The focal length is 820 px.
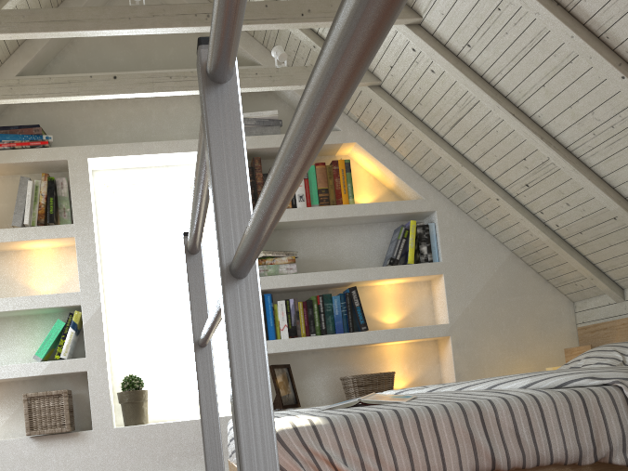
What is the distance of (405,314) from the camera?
173 inches

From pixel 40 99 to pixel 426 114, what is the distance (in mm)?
1685

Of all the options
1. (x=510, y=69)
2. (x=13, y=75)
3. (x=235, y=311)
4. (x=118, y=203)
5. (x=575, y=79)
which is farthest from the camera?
(x=118, y=203)

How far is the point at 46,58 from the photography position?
14.0ft

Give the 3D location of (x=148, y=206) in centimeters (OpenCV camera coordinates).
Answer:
(-89, -15, 442)

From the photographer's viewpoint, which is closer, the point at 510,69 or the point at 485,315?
the point at 510,69

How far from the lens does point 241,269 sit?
64 centimetres

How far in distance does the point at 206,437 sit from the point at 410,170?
310 centimetres

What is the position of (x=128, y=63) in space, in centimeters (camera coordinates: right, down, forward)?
(-97, -88, 440)

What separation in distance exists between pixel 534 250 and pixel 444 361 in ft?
2.39

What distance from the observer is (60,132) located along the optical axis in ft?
14.0

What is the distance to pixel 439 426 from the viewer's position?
2.18 metres

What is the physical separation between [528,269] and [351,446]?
2461 millimetres

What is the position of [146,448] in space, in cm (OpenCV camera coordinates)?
(-81, 102, 381)

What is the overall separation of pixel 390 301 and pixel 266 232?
3916 mm

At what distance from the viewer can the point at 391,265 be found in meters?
4.24

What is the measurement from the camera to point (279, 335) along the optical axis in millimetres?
4079

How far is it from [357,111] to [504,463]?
7.85 ft

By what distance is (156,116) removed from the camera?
4365 mm

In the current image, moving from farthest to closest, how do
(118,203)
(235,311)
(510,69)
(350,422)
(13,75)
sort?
(118,203), (13,75), (510,69), (350,422), (235,311)

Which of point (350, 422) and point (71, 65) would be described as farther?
point (71, 65)

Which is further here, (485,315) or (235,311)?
(485,315)

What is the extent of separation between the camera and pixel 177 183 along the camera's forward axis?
4402 millimetres
